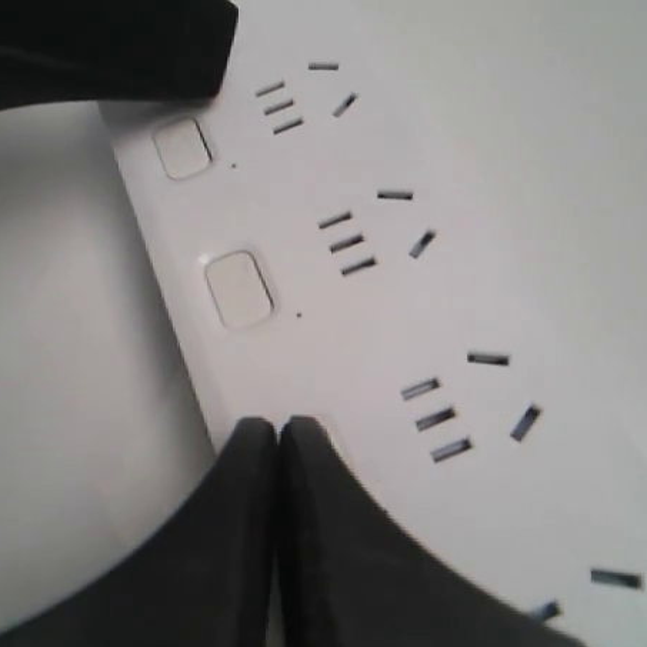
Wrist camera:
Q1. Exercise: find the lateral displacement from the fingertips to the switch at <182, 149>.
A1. Left by 2.0 centimeters.

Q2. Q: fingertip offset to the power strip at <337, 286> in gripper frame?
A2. Right by 1.2 centimeters, up by 3.1 centimeters, forward by 2.9 centimeters.

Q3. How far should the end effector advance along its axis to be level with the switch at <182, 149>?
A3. 5.8 centimeters.

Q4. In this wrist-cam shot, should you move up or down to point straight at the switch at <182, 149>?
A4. Up.

